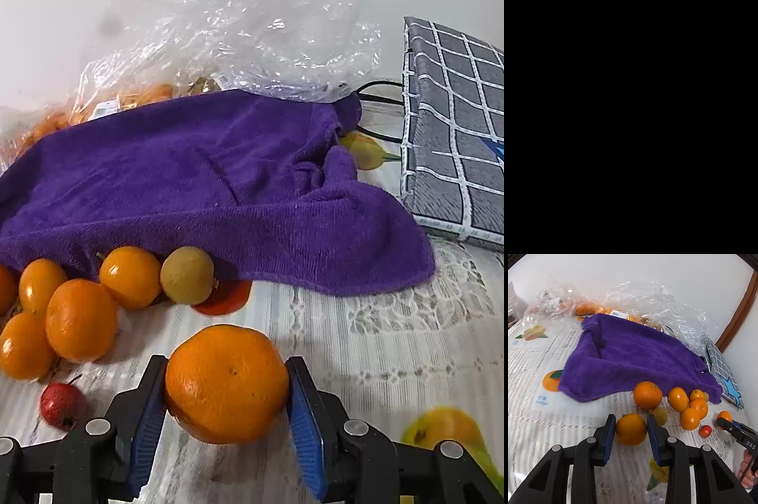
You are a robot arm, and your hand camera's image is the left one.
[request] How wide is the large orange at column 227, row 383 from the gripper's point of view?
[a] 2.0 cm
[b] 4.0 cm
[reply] [b] 4.0 cm
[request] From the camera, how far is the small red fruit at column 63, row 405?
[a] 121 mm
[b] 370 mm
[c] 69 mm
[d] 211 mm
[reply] [a] 121 mm
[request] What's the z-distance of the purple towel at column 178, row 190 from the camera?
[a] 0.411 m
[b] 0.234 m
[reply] [b] 0.234 m
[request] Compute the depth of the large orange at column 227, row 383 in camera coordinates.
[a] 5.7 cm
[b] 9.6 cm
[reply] [b] 9.6 cm
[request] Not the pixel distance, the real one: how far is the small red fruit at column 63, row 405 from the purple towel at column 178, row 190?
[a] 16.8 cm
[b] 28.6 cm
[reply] [a] 16.8 cm
